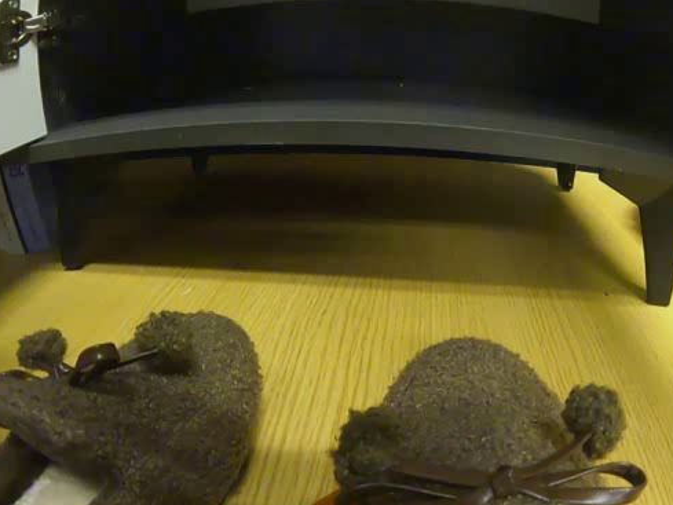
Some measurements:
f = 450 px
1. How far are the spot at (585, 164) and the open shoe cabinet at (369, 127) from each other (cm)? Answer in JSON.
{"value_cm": 12.0}
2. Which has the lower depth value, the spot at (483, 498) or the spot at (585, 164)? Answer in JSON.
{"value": "spot at (483, 498)"}
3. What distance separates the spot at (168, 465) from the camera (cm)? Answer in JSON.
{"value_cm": 12.1}
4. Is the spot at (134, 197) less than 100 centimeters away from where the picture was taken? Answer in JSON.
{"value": true}
